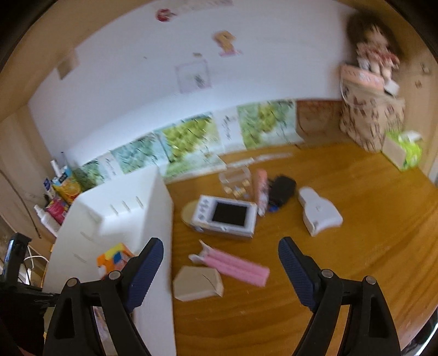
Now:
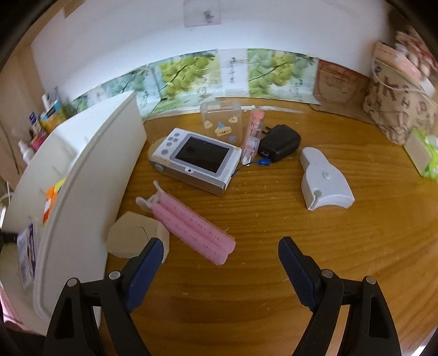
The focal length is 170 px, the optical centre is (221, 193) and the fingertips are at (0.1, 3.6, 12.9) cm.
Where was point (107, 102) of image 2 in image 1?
[132, 175]
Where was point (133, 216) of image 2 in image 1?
[190, 268]
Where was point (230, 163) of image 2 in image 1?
[251, 217]
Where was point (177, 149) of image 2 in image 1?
[211, 213]
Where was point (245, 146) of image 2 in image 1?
[259, 202]
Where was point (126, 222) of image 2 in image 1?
[186, 274]
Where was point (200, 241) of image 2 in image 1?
[247, 274]
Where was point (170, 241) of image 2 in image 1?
[222, 280]
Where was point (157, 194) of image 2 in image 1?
[205, 250]
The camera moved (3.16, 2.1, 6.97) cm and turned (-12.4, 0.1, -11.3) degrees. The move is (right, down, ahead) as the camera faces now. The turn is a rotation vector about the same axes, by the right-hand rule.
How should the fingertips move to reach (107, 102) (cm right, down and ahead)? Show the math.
Match in image 1: (132, 175)
Lens distortion: too large to triangulate
Depth by eye ≈ 19.6 cm
Right of the camera ≈ -18.4 cm
Down from the camera ≈ -14.7 cm
From the fingertips = (right, down, depth) - fingertips = (-18.4, -14.7, 19.6) - (0.1, 3.6, 12.9) = (-18.5, -18.3, 6.7) cm
Would the fingertips close on that exact spot? no
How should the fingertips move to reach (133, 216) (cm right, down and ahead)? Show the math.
Match in image 1: (190, 268)
Lens distortion: too large to triangulate
Depth by eye ≈ 14.5 cm
Right of the camera ≈ -8.4 cm
Down from the camera ≈ 2.2 cm
From the fingertips = (right, down, depth) - fingertips = (-8.4, 2.2, 14.5) - (0.1, 3.6, 12.9) = (-8.5, -1.4, 1.6) cm
Would the fingertips close on that exact spot? no
